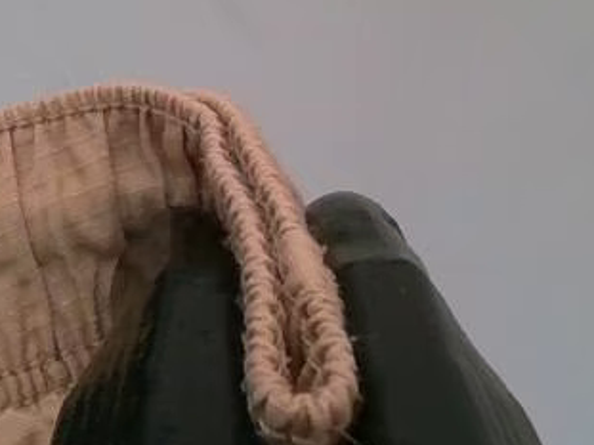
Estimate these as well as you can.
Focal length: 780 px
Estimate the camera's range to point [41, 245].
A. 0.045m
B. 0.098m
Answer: B. 0.098m
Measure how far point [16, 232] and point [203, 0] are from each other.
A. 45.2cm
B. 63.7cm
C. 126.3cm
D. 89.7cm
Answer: A. 45.2cm
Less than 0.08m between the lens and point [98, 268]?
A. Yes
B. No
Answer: B. No
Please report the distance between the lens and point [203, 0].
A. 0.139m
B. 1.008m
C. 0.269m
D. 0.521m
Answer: D. 0.521m
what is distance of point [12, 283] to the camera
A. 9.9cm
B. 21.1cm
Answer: A. 9.9cm
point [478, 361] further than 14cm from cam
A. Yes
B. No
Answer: B. No
